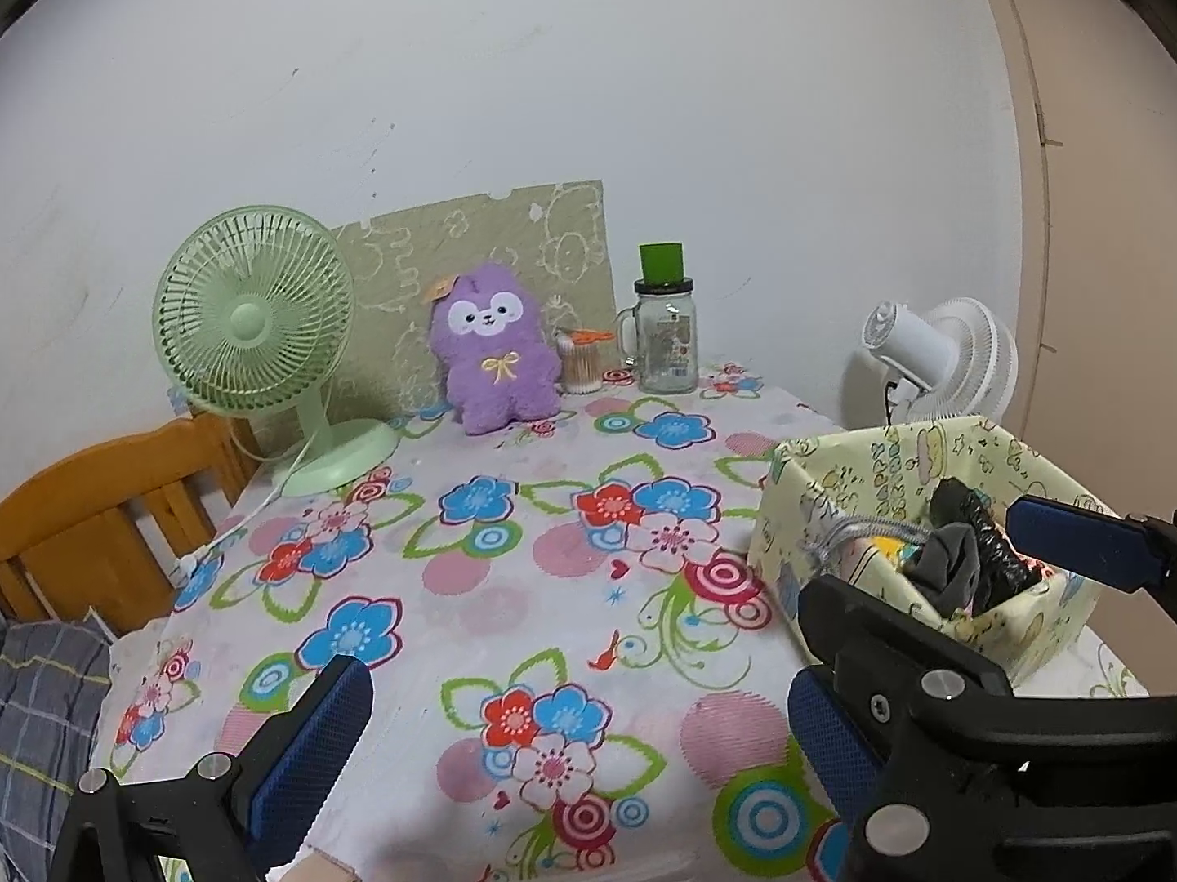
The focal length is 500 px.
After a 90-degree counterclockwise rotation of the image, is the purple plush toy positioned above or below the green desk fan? above
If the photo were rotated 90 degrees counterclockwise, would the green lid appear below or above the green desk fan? above
